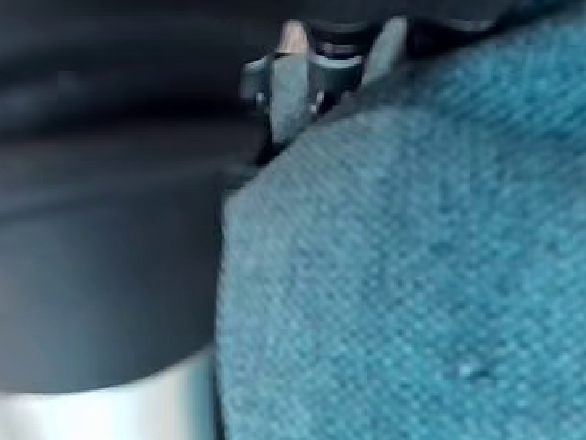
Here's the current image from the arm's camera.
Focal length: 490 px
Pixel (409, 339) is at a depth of 94 mm.
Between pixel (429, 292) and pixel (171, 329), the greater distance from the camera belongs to pixel (429, 292).
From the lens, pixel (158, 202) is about 57 mm away.
